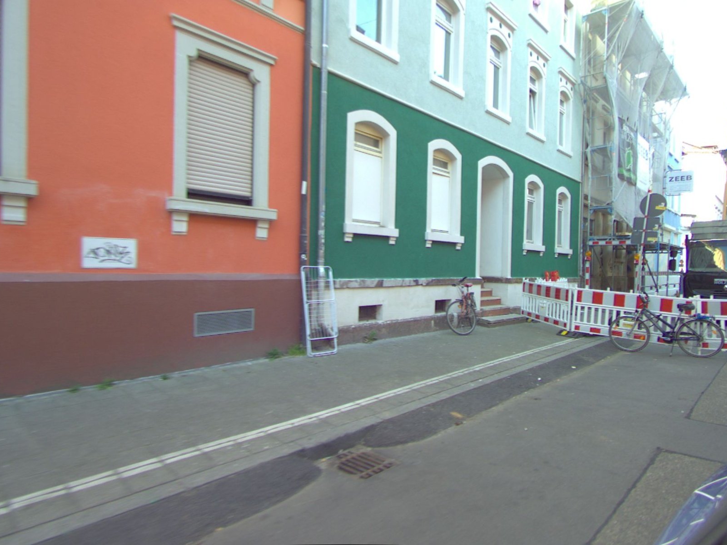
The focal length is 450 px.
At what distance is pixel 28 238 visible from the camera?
4.34 meters

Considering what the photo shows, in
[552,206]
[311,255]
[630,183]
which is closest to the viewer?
[311,255]

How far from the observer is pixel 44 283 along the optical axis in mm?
4331

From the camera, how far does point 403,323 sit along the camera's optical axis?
858 cm

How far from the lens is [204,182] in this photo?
5765 mm

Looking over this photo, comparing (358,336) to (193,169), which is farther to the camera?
(358,336)

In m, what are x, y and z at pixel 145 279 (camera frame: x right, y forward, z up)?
(-2.48, 5.04, -0.07)

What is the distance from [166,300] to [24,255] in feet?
4.75

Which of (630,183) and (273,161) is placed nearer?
(273,161)

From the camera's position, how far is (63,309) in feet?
14.6

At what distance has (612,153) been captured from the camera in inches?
609

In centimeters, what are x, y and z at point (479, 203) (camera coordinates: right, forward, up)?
(274, 1078, 158)

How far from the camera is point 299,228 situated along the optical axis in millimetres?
6812

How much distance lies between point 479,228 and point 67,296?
8619mm

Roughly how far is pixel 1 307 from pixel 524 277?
11.1 metres

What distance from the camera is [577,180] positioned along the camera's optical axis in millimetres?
15630

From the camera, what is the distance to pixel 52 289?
437cm

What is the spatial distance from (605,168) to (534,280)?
342 inches

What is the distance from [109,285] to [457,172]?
7.52m

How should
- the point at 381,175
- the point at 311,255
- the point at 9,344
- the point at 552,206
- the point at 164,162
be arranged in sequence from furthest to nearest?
the point at 552,206, the point at 381,175, the point at 311,255, the point at 164,162, the point at 9,344

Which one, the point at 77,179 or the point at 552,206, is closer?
the point at 77,179

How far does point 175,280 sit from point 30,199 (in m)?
1.63

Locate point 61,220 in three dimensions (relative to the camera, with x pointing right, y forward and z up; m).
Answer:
(-3.11, 4.53, 0.51)
